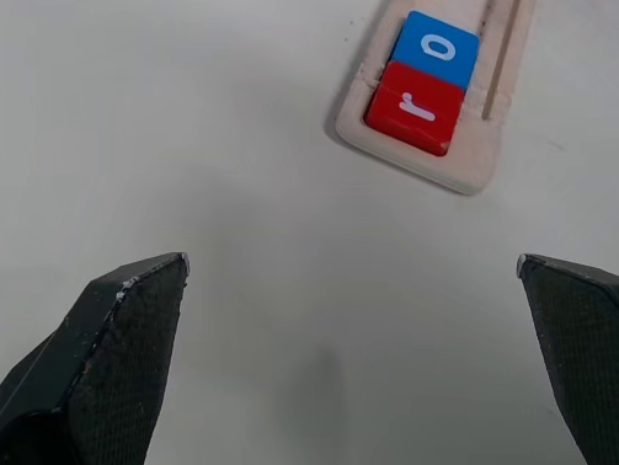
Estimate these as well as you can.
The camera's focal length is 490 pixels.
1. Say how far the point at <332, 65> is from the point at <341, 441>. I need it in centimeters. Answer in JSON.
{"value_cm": 12.6}
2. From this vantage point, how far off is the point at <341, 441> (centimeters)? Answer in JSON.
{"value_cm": 12.5}
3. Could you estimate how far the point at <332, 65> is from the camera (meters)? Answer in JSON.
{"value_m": 0.177}
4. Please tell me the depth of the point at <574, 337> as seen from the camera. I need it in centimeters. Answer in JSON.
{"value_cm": 8.1}
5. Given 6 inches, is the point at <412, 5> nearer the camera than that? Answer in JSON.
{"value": false}
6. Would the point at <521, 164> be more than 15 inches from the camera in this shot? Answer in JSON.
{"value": false}
